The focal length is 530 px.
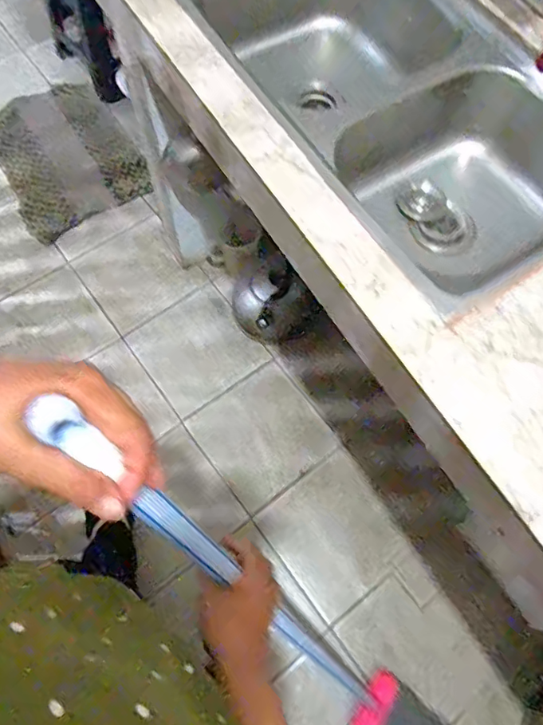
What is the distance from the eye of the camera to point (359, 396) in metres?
1.325

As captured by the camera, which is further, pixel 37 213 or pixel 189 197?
pixel 37 213

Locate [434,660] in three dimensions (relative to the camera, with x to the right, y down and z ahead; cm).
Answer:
(33.7, 61.3, 110.3)

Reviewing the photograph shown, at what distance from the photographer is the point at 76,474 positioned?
0.304 meters

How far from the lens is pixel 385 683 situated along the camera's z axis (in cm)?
112.4

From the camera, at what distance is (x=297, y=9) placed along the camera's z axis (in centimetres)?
102.0

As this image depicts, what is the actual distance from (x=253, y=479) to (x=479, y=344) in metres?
0.831

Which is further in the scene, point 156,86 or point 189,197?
point 189,197

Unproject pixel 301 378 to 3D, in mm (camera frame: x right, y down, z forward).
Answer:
(79, 40, 1382)

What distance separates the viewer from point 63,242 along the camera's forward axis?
1.572 metres

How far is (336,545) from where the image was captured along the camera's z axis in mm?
1268

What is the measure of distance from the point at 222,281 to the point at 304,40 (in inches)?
24.60

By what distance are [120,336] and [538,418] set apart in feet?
3.788

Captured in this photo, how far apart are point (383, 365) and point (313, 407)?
20.7 centimetres

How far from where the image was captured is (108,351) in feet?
4.808

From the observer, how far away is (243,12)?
1.004 metres

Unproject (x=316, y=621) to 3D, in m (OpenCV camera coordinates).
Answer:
(0.104, 0.588, 1.221)

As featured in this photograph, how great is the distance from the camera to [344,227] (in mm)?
701

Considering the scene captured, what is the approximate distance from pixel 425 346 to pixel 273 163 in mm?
327

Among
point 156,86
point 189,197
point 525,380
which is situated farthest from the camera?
point 189,197

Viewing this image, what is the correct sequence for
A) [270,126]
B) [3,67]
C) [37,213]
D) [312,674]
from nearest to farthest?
[270,126]
[312,674]
[37,213]
[3,67]

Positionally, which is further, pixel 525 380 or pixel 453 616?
pixel 453 616

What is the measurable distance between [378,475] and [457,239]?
62.9cm
